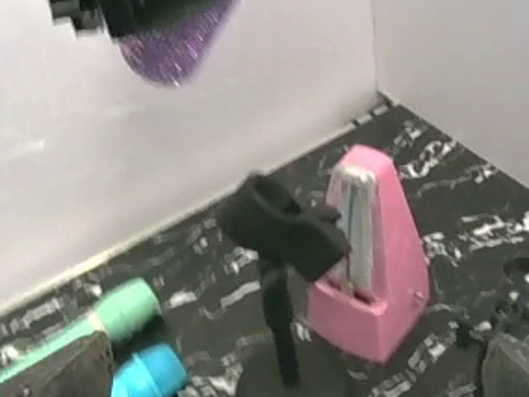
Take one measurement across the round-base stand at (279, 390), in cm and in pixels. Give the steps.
True size ≈ 10.6 cm
Opposite edges: (236, 390), (349, 390)
Size in the image = 349 - 236 = 113 px
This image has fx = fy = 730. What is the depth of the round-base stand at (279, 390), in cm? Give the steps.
Depth = focal length * true size / size in the image = 730 * 10.6 / 113 = 68.5 cm
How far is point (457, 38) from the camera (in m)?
0.845
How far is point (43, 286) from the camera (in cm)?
82.2
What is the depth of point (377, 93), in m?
1.035
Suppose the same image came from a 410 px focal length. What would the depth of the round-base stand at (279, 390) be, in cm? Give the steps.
Depth = focal length * true size / size in the image = 410 * 10.6 / 113 = 38.5 cm
